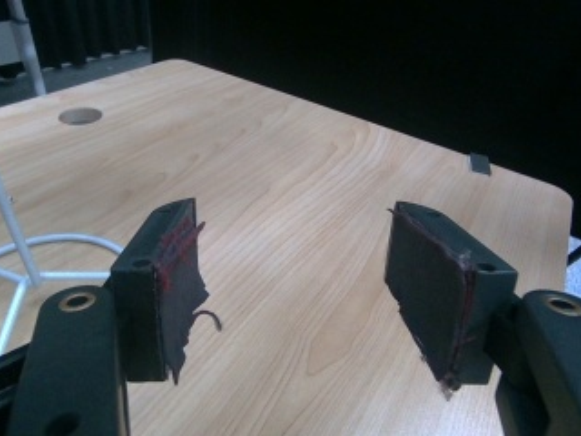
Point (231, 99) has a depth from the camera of 54.9 cm.
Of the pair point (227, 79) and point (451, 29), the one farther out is point (451, 29).
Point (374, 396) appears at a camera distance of 23.2 cm.
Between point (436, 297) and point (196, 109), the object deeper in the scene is point (196, 109).
